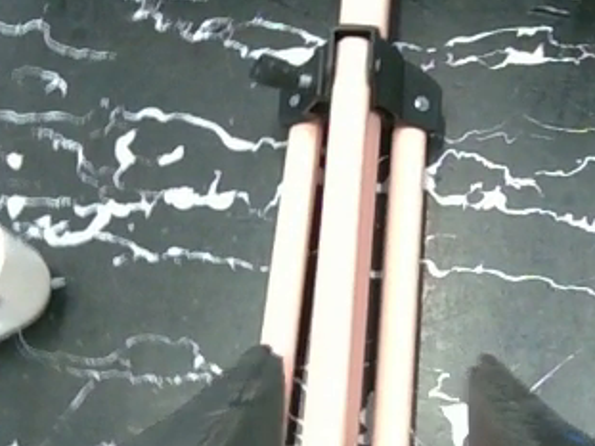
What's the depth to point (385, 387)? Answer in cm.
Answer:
Point (385, 387) sits about 28.5 cm away.
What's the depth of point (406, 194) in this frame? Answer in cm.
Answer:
Its depth is about 30.8 cm.
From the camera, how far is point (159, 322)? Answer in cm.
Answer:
Maybe 32.3 cm.
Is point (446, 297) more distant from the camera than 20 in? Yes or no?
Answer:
No.
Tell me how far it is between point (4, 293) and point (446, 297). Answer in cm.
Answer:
~15.8 cm
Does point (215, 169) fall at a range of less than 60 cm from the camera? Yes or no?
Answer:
Yes.
